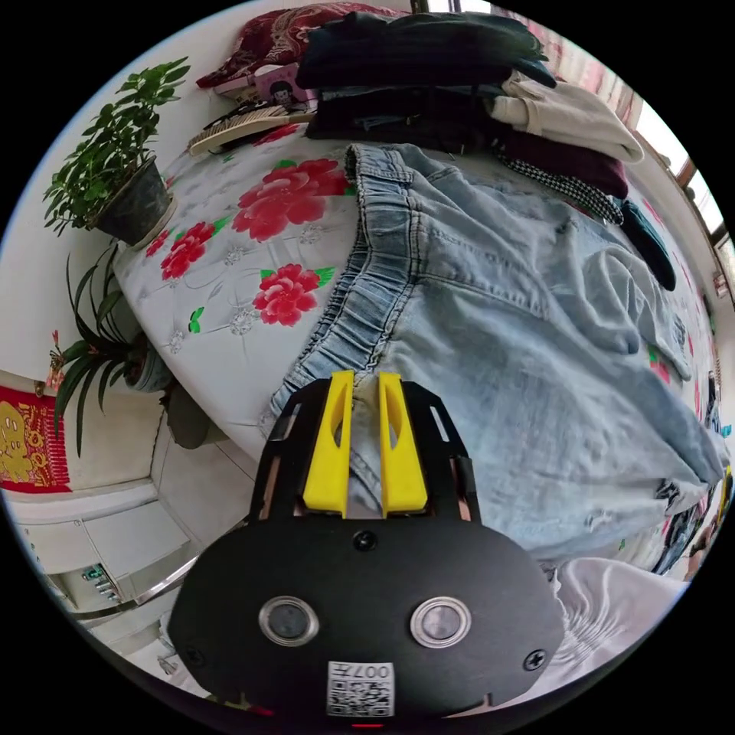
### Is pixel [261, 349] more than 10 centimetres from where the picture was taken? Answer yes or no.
Yes.

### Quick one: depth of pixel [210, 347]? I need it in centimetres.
18.5 centimetres.

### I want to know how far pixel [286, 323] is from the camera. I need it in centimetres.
18.3 centimetres.

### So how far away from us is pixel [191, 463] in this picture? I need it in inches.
32.4 inches.

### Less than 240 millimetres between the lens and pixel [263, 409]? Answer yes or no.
Yes.

